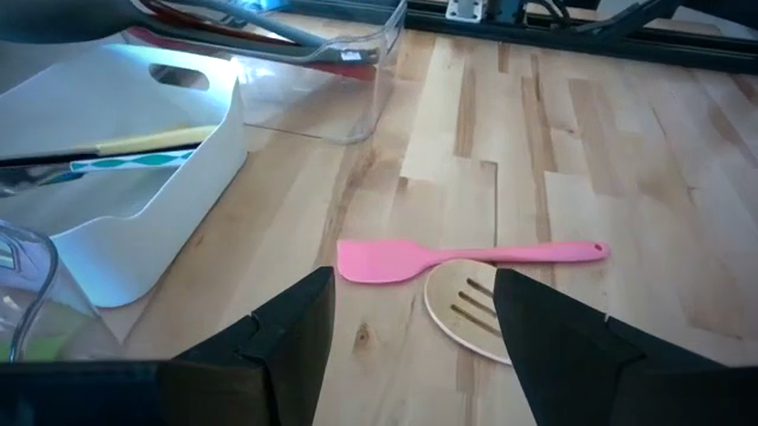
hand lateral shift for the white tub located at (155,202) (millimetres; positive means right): -153
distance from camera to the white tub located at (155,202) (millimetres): 239
